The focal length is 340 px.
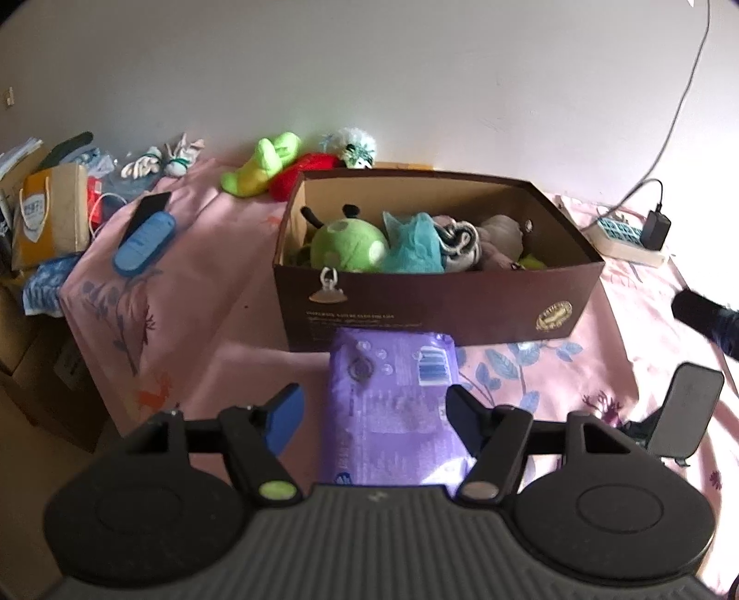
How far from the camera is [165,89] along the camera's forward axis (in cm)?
57.8

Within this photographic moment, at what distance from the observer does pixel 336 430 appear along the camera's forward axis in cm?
21.3

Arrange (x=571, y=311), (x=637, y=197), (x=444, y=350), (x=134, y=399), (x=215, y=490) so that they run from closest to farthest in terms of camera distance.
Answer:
(x=215, y=490), (x=444, y=350), (x=571, y=311), (x=134, y=399), (x=637, y=197)

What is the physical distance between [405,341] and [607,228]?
0.485 m

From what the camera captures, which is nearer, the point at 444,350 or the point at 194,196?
the point at 444,350

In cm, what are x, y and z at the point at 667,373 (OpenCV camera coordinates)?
(35.3, 8.2, 31.0)

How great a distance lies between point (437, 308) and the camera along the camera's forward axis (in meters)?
0.287

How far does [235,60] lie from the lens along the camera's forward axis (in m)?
0.542

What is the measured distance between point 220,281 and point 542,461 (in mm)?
428

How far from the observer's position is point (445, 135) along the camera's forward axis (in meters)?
0.629

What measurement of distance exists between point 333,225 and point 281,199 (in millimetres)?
340

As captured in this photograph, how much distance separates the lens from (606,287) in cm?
42.5

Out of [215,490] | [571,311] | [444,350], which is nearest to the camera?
[215,490]

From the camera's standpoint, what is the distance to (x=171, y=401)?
13.40 inches

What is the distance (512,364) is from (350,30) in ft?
2.097

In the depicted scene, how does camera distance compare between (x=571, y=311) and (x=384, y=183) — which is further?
(x=384, y=183)

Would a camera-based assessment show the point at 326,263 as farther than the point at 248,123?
No

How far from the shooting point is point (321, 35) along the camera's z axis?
50.5 centimetres

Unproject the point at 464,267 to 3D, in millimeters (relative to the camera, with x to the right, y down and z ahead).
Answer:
(83, -39, 337)

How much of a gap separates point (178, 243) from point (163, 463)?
498 millimetres

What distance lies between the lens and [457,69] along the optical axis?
0.528 metres

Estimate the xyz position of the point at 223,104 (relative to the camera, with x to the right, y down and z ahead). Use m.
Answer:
(-0.355, -0.455, 0.613)

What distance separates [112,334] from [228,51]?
23.88 inches
